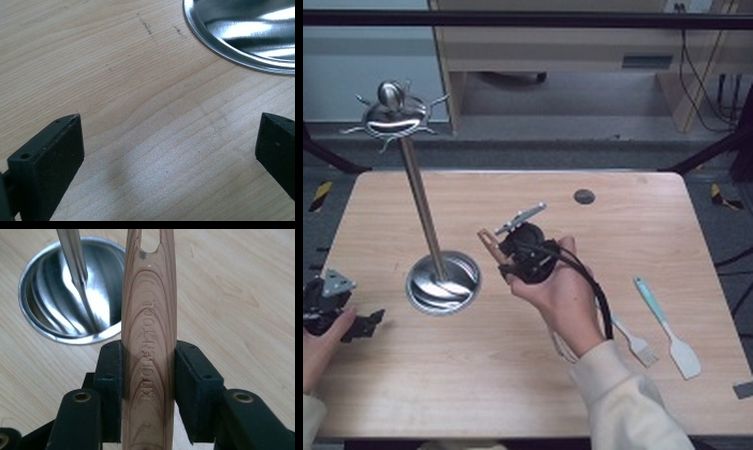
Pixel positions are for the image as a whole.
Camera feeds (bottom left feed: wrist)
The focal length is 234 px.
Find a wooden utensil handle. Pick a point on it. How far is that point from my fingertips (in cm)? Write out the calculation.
Where the fingertips would meet: at (145, 358), depth ≈ 11.2 cm
Wooden utensil handle: at (149, 349), depth ≈ 9.2 cm
Forward = object depth - fingertip depth = 9.2 - 11.2 = -2.0 cm
Right of the fingertips ≈ 0.0 cm
Down from the fingertips ≈ -0.5 cm
Straight-line distance = sqrt(forward^2 + right^2 + down^2) = sqrt((-2.0)^2 + 0.0^2 + (-0.5)^2) = 2.1 cm
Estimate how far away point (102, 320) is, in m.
0.26
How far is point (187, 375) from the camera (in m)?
0.08
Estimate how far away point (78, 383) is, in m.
0.24
